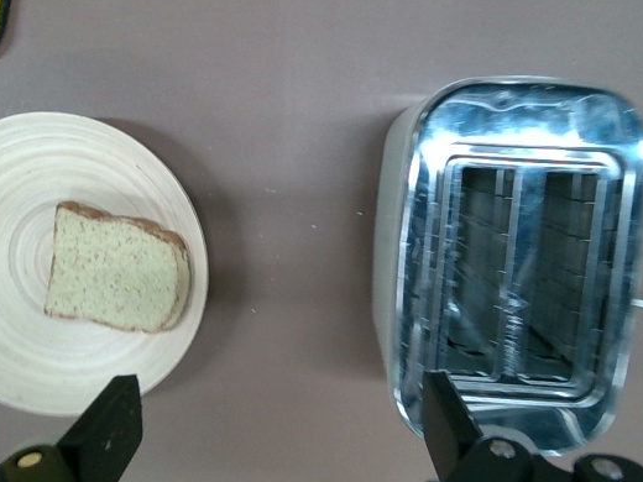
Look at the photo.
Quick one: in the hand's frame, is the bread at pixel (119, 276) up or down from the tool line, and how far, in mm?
43 millimetres down

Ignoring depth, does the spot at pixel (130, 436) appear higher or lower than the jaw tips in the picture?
lower

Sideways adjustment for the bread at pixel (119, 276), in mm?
176 millimetres to the left

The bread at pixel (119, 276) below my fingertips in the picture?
no

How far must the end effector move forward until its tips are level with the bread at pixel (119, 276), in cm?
approx. 30.2 centimetres

